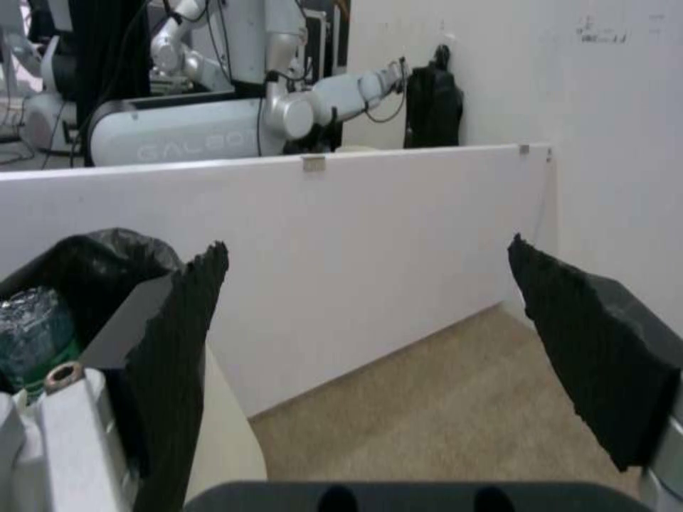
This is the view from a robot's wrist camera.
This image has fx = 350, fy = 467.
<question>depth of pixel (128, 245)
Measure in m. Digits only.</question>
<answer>0.344</answer>
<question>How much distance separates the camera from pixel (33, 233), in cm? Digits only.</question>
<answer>43.7</answer>
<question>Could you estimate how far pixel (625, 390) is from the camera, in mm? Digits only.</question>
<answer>79</answer>
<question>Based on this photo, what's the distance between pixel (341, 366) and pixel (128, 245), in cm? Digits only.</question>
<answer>55.7</answer>
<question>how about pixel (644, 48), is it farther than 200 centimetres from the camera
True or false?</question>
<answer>false</answer>
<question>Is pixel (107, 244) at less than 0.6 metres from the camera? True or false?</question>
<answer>true</answer>
